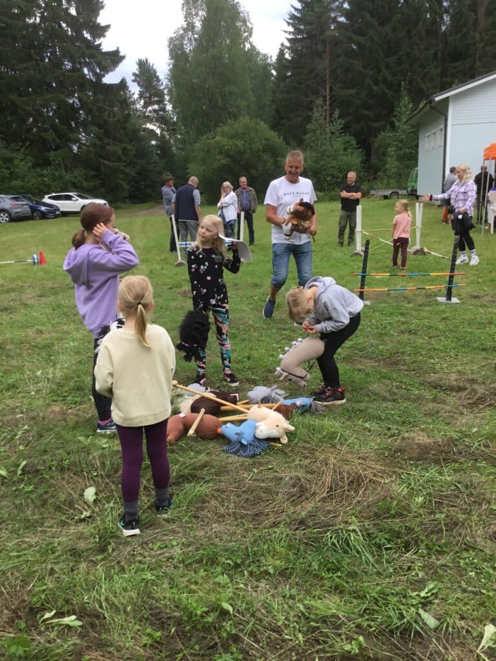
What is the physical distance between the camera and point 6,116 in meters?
33.2

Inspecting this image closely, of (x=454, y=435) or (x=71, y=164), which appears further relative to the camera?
(x=71, y=164)

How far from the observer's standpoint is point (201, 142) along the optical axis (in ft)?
113

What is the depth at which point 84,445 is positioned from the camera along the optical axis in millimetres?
3541

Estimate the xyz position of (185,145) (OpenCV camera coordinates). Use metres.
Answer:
(-5.60, -16.63, 45.12)

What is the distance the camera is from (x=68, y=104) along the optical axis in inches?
1331

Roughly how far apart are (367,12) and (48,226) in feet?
103

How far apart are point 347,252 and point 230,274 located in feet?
10.5

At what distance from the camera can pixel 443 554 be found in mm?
2428

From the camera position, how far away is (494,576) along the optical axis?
88.9 inches

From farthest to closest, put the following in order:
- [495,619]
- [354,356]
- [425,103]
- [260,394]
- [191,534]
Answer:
[425,103] → [354,356] → [260,394] → [191,534] → [495,619]

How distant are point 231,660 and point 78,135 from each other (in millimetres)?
38015

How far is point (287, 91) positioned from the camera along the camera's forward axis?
43.7 metres

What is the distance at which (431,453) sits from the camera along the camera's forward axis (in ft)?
10.8

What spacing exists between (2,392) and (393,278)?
6658 mm

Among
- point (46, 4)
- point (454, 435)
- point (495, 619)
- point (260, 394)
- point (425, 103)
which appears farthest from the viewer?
point (46, 4)

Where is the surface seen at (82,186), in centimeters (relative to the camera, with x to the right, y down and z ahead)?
(-1122, -978, 3400)

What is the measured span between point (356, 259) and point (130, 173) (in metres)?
29.1

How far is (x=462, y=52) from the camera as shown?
37.6 m

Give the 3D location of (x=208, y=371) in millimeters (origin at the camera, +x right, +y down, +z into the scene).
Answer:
(-399, 412, 5039)

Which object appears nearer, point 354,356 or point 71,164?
point 354,356

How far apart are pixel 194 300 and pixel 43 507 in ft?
6.93

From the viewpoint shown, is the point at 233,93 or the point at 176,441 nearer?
the point at 176,441
